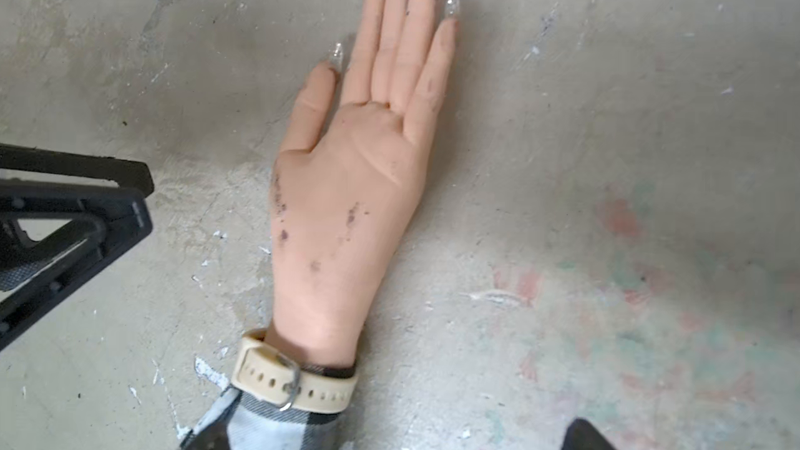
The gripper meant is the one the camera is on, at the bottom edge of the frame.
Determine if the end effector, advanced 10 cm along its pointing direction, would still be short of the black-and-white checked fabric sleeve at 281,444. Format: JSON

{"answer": false}

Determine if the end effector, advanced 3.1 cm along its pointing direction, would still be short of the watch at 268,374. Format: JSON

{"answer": true}

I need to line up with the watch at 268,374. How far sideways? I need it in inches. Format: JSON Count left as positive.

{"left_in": 2.1}

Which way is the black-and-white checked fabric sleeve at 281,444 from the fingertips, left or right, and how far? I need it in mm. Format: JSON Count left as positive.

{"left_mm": 48}

